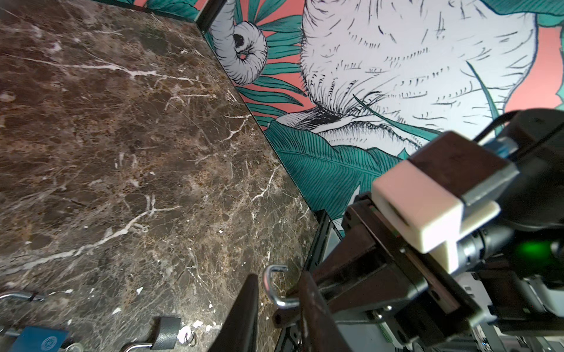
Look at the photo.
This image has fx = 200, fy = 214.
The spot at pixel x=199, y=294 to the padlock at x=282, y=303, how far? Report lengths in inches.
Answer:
9.8 inches
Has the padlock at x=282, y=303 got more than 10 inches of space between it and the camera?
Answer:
No
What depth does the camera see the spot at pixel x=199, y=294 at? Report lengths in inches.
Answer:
12.5 inches
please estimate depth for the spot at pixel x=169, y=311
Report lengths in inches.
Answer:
11.1 inches
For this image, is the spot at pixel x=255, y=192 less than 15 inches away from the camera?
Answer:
No
